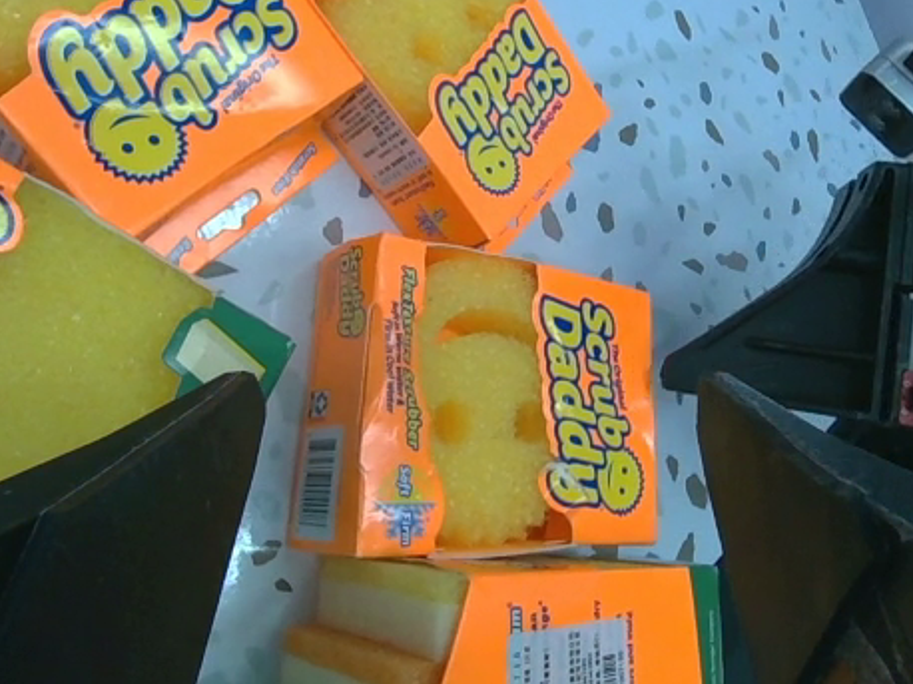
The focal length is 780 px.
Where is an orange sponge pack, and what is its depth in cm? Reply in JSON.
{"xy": [481, 401], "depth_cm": 26.9}
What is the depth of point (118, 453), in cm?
10.0
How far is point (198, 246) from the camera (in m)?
0.259
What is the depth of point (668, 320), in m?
0.408
